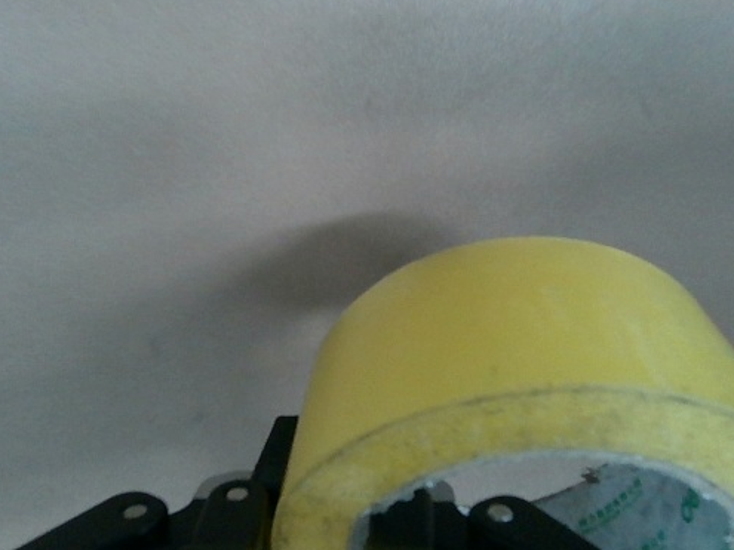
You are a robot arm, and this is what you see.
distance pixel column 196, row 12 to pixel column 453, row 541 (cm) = 14.8
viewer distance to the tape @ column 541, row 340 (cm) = 9.8
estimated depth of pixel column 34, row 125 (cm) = 16.0
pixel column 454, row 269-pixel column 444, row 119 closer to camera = pixel column 454, row 269
